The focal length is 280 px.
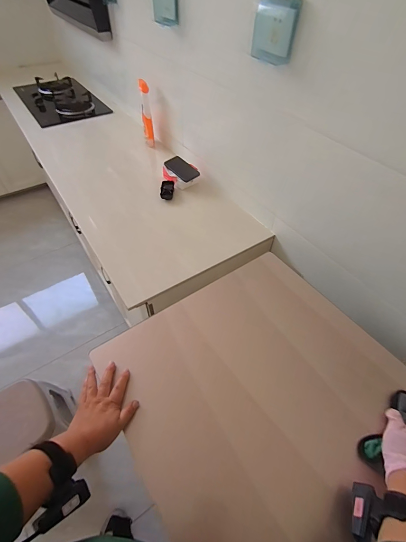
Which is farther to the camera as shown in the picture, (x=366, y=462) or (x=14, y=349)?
(x=14, y=349)

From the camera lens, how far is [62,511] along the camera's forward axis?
14.91 inches

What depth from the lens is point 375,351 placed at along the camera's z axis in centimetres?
57.7

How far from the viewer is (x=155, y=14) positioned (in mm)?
915

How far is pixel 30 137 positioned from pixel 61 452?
4.494ft

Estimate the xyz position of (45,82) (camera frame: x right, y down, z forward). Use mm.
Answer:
(-922, -1103, 1636)

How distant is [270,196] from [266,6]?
455mm

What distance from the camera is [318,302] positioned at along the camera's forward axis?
67.9 cm

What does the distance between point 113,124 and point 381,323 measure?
61.45 inches

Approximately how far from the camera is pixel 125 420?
48.2 centimetres

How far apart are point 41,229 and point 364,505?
6.388ft

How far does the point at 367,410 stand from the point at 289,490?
8.01 inches

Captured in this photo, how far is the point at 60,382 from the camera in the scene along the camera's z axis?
1.29m

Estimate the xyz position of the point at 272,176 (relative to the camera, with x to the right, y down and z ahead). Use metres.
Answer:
(0.219, -0.295, 0.873)

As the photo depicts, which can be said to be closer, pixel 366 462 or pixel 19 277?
pixel 366 462

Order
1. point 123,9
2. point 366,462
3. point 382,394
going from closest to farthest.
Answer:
point 366,462 → point 382,394 → point 123,9

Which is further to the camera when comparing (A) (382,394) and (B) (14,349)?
(B) (14,349)

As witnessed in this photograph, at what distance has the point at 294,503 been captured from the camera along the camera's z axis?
0.44 metres

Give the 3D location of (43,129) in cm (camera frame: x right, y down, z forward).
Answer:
(-77.1, -68.4, 134.8)

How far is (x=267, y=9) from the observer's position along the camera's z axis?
0.62 metres

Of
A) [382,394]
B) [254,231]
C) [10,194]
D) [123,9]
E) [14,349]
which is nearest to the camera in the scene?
[382,394]

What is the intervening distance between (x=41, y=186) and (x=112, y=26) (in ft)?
3.67

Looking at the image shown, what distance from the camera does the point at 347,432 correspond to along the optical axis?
1.644 ft
